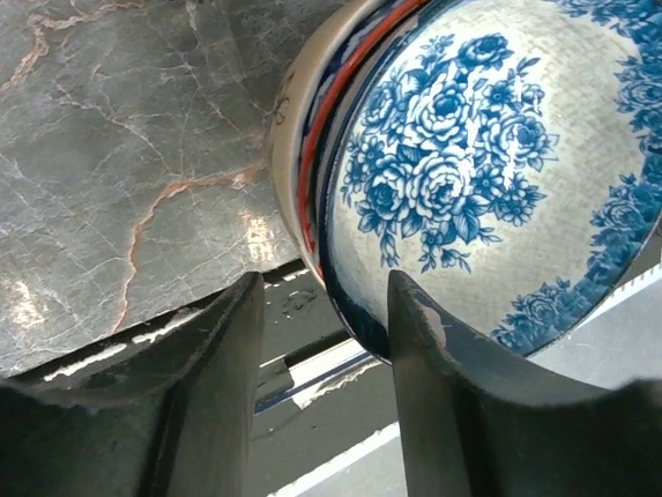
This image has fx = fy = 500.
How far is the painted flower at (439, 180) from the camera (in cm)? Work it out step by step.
Actual span ≈ 2.5 cm
Edges: (439, 153), (439, 221)
Apparent span = 221 - 153 = 68 px
Distance from the camera = focal length · actual span / apparent span = 500 · 2.5 / 68 = 18.4 cm
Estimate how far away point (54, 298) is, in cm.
17.8
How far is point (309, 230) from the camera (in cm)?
11.7
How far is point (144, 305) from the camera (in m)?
0.195
